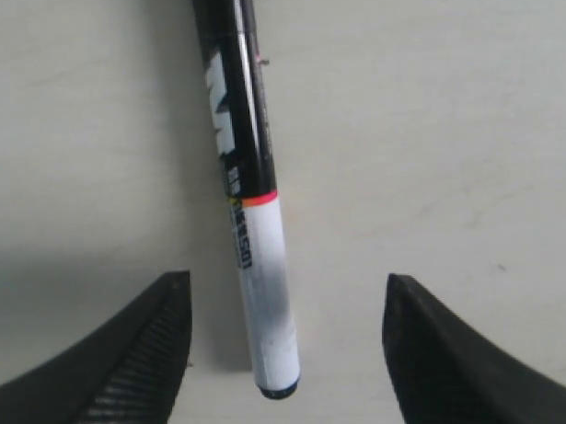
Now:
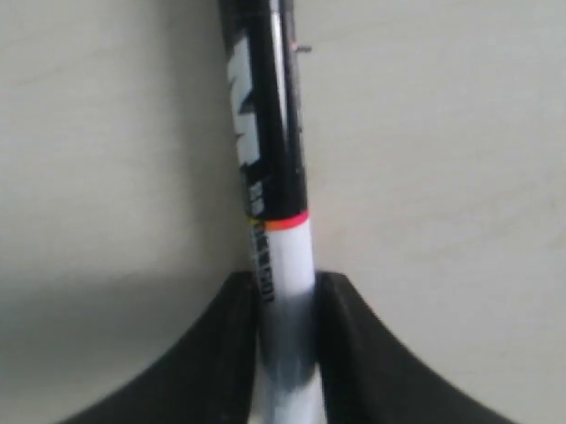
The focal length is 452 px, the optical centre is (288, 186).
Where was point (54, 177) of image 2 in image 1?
[62, 166]
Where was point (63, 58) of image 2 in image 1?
[70, 67]
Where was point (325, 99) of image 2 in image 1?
[285, 100]
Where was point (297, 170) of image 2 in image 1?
[266, 157]
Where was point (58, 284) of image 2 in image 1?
[64, 257]
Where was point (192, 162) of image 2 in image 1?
[178, 152]
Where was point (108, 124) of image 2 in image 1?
[107, 121]
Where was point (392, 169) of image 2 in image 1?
[342, 157]
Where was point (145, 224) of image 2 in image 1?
[139, 205]
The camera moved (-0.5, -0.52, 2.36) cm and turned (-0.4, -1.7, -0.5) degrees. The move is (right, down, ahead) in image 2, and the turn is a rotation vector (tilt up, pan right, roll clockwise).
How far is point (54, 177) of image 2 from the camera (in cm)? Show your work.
In image 1: (62, 166)
Lens distortion: small
With the camera's turn undone = (62, 166) rotated by (0.4, 1.7, 0.5) degrees = (79, 161)
Disparity in x = 79 - 54 = 25 px
Pixels from centre = 79 - 288 = -209 px
Depth = (focal length * move right - pixels from centre * move ahead) / disparity = (452 * (-0.5) - (-209) * 2.36) / 25 = (-226 - (-493.24)) / 25 = 267.24 / 25 = 10.7 cm
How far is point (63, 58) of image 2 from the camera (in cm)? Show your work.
In image 1: (70, 67)
Lens distortion: small
With the camera's turn undone = (70, 67) rotated by (0.4, 1.7, 0.5) degrees = (87, 63)
Disparity in x = 87 - 63 = 24 px
Pixels from centre = 87 - 288 = -201 px
Depth = (focal length * move right - pixels from centre * move ahead) / disparity = (452 * (-0.5) - (-201) * 2.36) / 24 = (-226 - (-474.36)) / 24 = 248.36 / 24 = 10.3 cm
